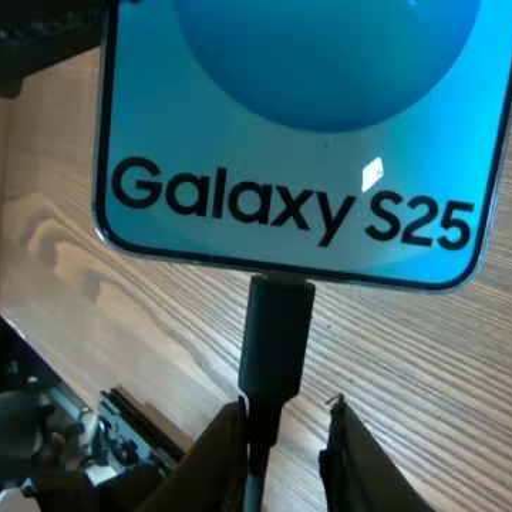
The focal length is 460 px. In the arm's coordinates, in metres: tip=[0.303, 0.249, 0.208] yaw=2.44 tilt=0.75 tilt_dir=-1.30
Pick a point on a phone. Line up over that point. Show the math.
Phone: at (303, 118)
Going straight down, the gripper lands at: (287, 424)
Error right in the image ≈ 0.011 m
Error up in the image ≈ 0.058 m
Image right, in the arm's axes = (cos(yaw), sin(yaw)) = (cos(2.44), sin(2.44)) = (-0.764, 0.645)
Image up, in the arm's axes = (-sin(yaw), cos(yaw)) = (-0.645, -0.764)
Move = error right × image right + error up × image up = 0.011 × (-0.764, 0.645) + 0.058 × (-0.645, -0.764) = (-0.046, -0.037) m
Goal = tip + move = (0.303, 0.249) + (-0.046, -0.037) = (0.257, 0.212) m
Distance to move = √((-0.046)² + (-0.037)²) = 0.059 m
Lined up already (within 0.02 m)? 0.059 ≥ 0.02, so no
